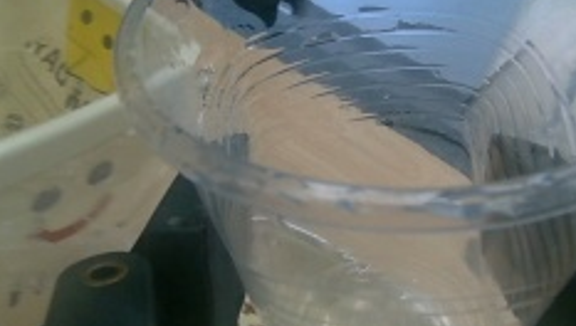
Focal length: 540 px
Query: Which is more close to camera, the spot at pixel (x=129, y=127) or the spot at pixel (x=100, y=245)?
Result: Between the spot at pixel (x=129, y=127) and the spot at pixel (x=100, y=245), the one that comes first in depth is the spot at pixel (x=129, y=127).
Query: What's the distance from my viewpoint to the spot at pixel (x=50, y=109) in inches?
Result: The spot at pixel (x=50, y=109) appears at a camera distance of 14.4 in.
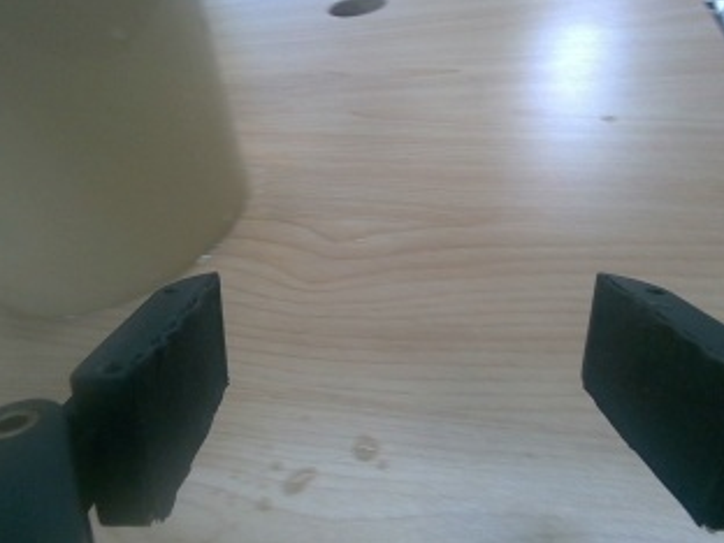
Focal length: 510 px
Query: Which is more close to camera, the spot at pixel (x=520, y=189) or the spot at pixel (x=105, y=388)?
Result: Between the spot at pixel (x=520, y=189) and the spot at pixel (x=105, y=388), the one that comes first in depth is the spot at pixel (x=105, y=388).
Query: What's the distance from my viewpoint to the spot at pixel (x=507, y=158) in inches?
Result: The spot at pixel (x=507, y=158) appears at a camera distance of 9.4 in.
